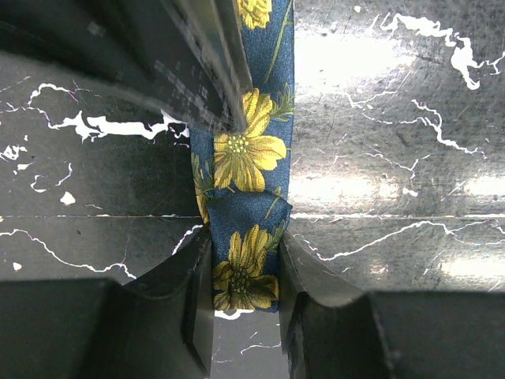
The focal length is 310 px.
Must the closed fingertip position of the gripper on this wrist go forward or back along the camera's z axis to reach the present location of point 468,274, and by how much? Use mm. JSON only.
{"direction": "forward", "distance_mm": 24}

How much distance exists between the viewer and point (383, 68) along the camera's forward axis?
5.20 inches

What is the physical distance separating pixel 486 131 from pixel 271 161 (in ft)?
0.345

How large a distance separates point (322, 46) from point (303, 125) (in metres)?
0.033

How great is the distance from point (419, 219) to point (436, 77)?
7.0cm

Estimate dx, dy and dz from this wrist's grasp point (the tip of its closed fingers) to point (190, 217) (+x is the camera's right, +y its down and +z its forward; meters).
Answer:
(-0.029, -0.007, 0.002)

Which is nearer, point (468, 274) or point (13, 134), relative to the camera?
point (13, 134)

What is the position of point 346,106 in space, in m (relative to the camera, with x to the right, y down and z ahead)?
(0.042, -0.038, 0.137)

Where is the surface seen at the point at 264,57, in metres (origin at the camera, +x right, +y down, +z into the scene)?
(0.004, -0.051, 0.115)

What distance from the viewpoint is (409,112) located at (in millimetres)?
139

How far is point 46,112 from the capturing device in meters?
0.130

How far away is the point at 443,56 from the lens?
0.132 metres

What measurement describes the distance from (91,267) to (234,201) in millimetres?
87

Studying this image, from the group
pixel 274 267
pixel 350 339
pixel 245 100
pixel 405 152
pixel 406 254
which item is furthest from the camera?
pixel 406 254

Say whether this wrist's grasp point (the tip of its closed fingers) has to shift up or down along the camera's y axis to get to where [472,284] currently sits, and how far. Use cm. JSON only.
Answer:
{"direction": "down", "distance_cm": 3.4}

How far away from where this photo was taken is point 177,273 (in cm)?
8.5

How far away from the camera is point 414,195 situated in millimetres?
154

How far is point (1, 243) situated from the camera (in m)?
0.150

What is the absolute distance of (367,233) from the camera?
16.0 centimetres

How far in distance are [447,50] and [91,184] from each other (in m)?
0.169

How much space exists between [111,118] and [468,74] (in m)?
0.158

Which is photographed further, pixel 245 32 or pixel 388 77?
pixel 388 77

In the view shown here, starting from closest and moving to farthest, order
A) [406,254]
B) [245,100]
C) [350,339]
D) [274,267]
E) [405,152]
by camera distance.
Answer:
[350,339] < [274,267] < [245,100] < [405,152] < [406,254]

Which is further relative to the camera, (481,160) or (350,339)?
(481,160)

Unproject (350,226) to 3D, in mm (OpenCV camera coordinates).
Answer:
(50, 17, 158)

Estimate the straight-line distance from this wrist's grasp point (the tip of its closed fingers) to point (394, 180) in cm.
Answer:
7.6

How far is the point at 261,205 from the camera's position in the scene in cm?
12.8
